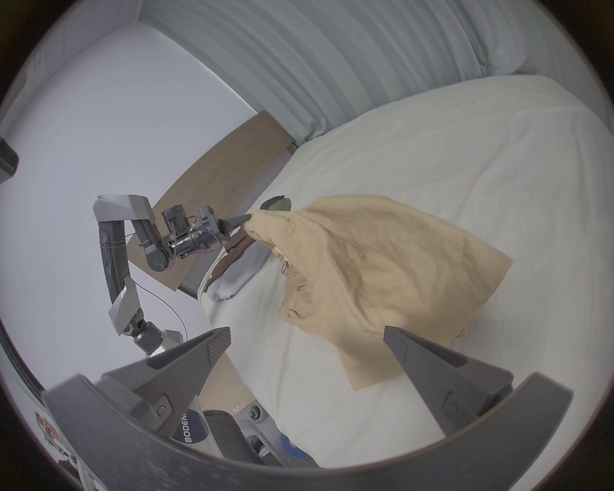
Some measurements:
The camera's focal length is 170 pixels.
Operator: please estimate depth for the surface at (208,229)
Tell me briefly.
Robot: The surface at (208,229) appears at a camera distance of 0.357 meters.
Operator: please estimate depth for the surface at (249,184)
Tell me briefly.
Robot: The surface at (249,184) appears at a camera distance of 1.116 meters.
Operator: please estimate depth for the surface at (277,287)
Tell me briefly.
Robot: The surface at (277,287) appears at a camera distance of 0.399 meters.
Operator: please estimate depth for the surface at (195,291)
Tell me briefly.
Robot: The surface at (195,291) appears at a camera distance of 0.894 meters.
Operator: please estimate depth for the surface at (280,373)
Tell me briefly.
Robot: The surface at (280,373) appears at a camera distance of 0.249 meters.
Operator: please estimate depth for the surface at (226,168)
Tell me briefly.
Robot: The surface at (226,168) appears at a camera distance of 1.002 meters.
